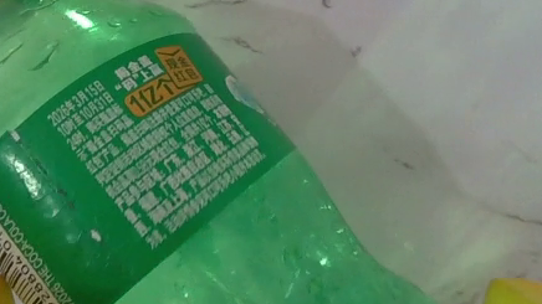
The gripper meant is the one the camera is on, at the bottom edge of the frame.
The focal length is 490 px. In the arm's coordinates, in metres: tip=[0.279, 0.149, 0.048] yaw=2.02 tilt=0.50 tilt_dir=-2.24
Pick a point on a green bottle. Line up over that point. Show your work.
Green bottle: pixel (159, 221)
Where the gripper would land: (249, 301)
Offset right in the picture: about -0.010 m
Offset up in the picture: about 0.018 m
Picture right, in the arm's axes = (cos(yaw), sin(yaw)) = (cos(2.02), sin(2.02)) = (-0.434, 0.901)
Picture up, in the arm's axes = (-sin(yaw), cos(yaw)) = (-0.901, -0.434)
Move = offset right * picture right + offset up * picture up = -0.010 * (-0.434, 0.901) + 0.018 * (-0.901, -0.434) = (-0.012, -0.017) m
New position = tip + move = (0.279, 0.149) + (-0.012, -0.017) = (0.267, 0.132) m
Length of the move = sqrt((-0.012)^2 + (-0.017)^2) = 0.021 m
Already lined up (within 0.02 m)? 0.021 >= 0.02, so no
